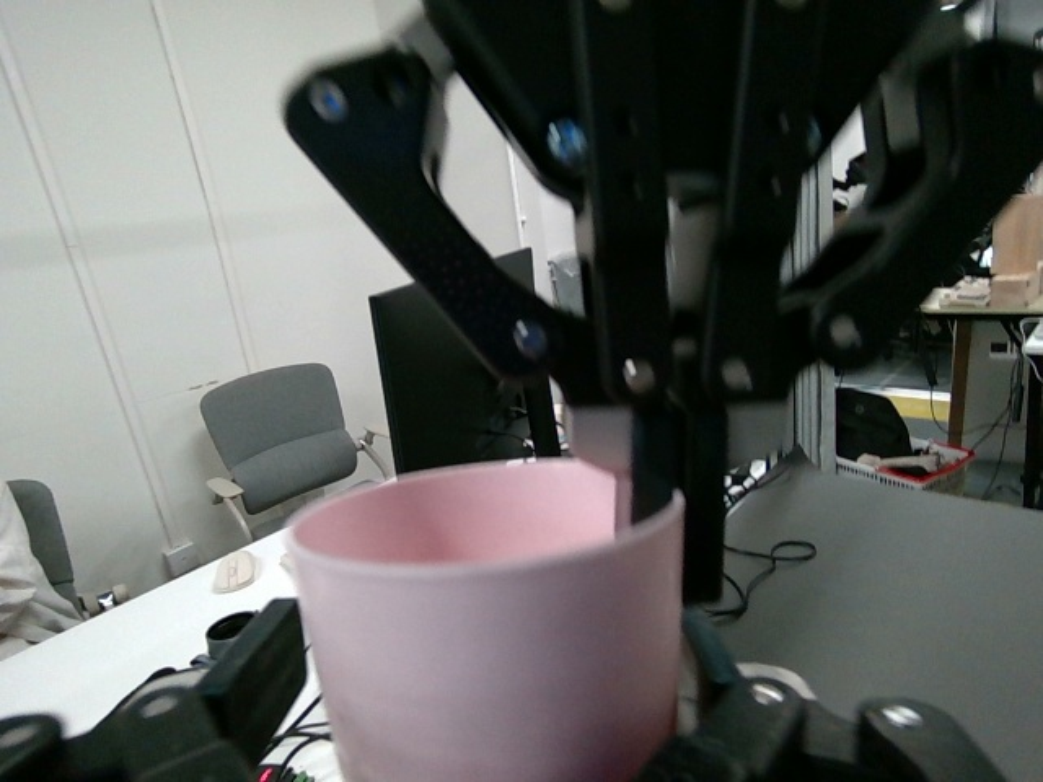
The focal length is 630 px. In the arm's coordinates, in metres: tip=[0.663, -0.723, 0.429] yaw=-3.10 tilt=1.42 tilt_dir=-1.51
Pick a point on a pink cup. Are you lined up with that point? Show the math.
Pink cup: pixel (494, 634)
Spot straight below the gripper: below the image
Error right in the image ~ 0.011 m
Error up in the image ~ -0.058 m (as if seen from straight overhead; perspective puts the point's pixel above the landing spot)
Image right, in the arm's axes = (cos(yaw), sin(yaw)) = (cos(-3.10), sin(-3.10)) = (-0.999, -0.042)
Image up, in the arm's axes = (-sin(yaw), cos(yaw)) = (0.042, -0.999)
Move = error right * image right + error up * image up = 0.011 * (-0.999, -0.042) + (-0.058) * (0.042, -0.999) = (-0.013, 0.057) m
Target = tip + move = (0.663, -0.723) + (-0.013, 0.057) = (0.650, -0.666) m
Distance to move = sqrt((-0.013)**2 + 0.057**2) = 0.058 m
Lined up (within 0.02 m)? 0.058 >= 0.02, so no
